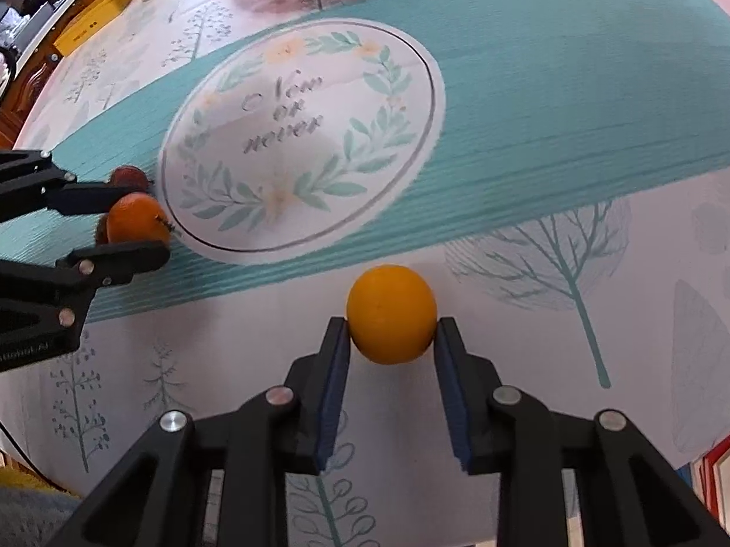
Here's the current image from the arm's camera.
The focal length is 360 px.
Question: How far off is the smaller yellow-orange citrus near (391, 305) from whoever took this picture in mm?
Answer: approximately 114 mm

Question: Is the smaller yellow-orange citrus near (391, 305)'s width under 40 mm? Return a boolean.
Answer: true

